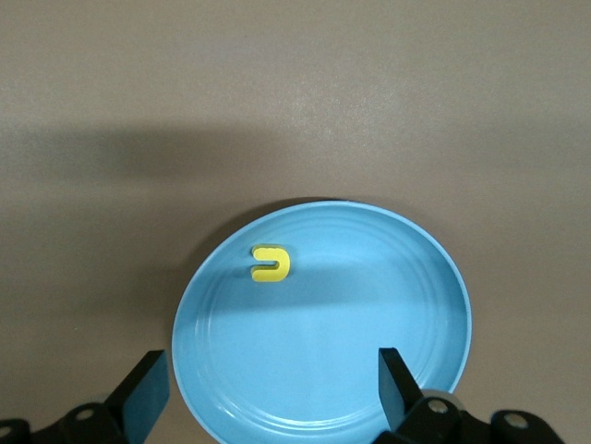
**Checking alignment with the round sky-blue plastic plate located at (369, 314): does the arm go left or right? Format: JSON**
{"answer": "right"}

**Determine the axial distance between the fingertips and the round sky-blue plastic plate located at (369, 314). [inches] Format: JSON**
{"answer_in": 3.4}

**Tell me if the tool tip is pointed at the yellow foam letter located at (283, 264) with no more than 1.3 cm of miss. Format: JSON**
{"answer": false}

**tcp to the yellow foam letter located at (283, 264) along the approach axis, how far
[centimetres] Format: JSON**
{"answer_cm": 6.9}

